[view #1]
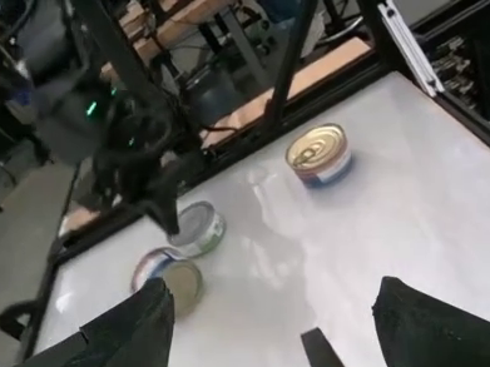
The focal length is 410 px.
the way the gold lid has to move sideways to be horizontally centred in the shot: left.
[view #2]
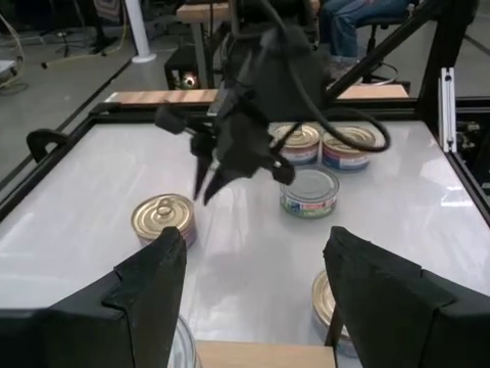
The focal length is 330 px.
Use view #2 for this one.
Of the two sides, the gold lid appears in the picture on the left.
